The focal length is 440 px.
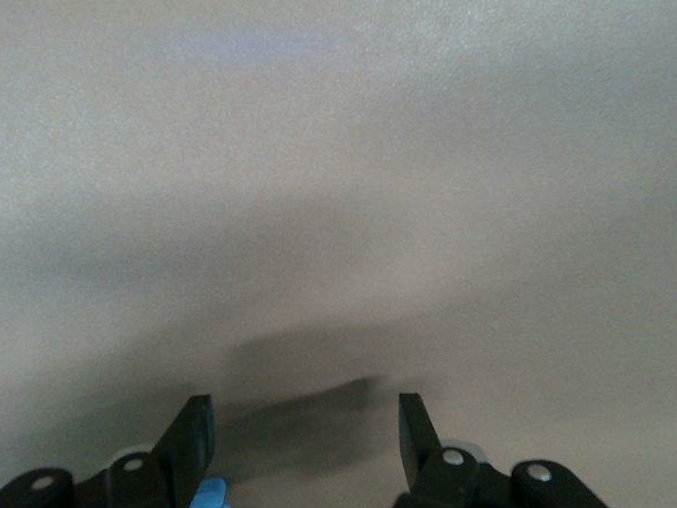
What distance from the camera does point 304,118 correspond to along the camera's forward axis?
14.7 centimetres

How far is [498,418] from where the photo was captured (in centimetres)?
18.4

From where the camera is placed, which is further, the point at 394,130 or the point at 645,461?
the point at 645,461

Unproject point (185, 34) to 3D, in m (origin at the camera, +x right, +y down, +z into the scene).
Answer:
(-0.049, -0.070, 0.138)

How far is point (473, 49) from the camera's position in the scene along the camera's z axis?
0.472 feet

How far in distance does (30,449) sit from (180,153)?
0.451 feet

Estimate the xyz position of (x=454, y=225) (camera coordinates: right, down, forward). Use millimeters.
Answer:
(42, -10, 160)

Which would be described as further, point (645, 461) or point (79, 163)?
point (645, 461)

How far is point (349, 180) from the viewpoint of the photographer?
0.15m

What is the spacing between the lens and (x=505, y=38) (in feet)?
0.47

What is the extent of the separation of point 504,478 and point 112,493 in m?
0.09

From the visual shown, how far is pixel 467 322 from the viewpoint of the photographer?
171 mm

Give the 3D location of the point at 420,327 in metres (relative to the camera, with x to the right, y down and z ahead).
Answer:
(0.032, 0.028, 0.171)

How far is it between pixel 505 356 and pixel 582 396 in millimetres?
40

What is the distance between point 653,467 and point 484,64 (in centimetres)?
18.8

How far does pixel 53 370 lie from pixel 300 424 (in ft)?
0.32

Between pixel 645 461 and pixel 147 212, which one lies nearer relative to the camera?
pixel 147 212

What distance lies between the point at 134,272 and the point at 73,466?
9.1 cm

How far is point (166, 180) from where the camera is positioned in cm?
15.1

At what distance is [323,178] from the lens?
0.15 metres

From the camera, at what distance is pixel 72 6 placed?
13.5 centimetres
